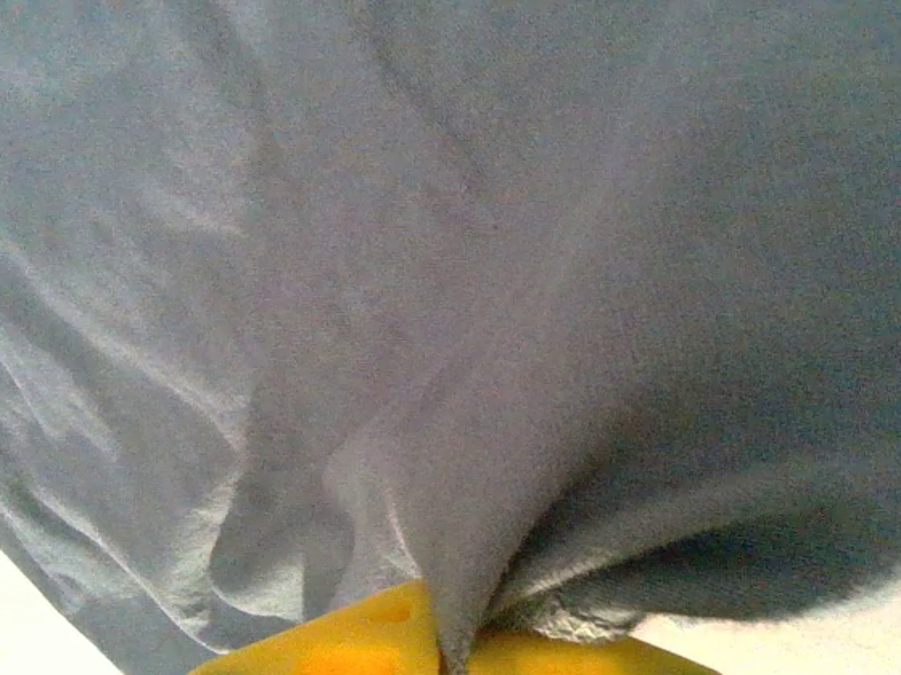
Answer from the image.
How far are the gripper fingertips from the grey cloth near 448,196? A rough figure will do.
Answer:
Approximately 8 cm
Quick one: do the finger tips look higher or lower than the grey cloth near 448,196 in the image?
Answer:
Lower
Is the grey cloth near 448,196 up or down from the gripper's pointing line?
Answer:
Up
